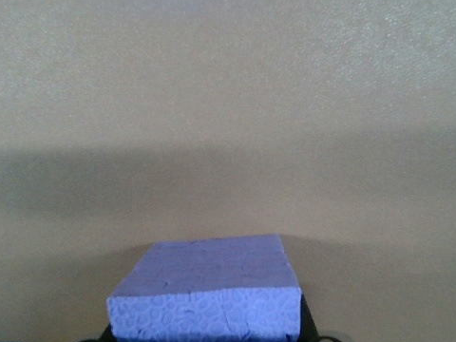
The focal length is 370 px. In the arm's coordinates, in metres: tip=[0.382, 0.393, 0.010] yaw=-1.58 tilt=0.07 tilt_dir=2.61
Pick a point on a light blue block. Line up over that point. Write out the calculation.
Light blue block: pixel (204, 300)
Where the gripper would land: (216, 306)
Gap right in the image ≈ 0.002 m
Gap up in the image ≈ 0.028 m
Image right, in the arm's axes = (cos(yaw), sin(yaw)) = (cos(-1.58), sin(-1.58)) = (-0.009, -1.000)
Image up, in the arm's axes = (-sin(yaw), cos(yaw)) = (1.000, -0.009)
Move = gap right * image right + gap up * image up = 0.002 * (-0.009, -1.000) + 0.028 * (1.000, -0.009) = (0.028, -0.002) m
New position = tip + move = (0.382, 0.393) + (0.028, -0.002) = (0.410, 0.391) m
Length of the move = sqrt(0.028^2 + (-0.002)^2) = 0.028 m
Lined up to begin with (within 0.02 m)? 0.028 >= 0.02, so no
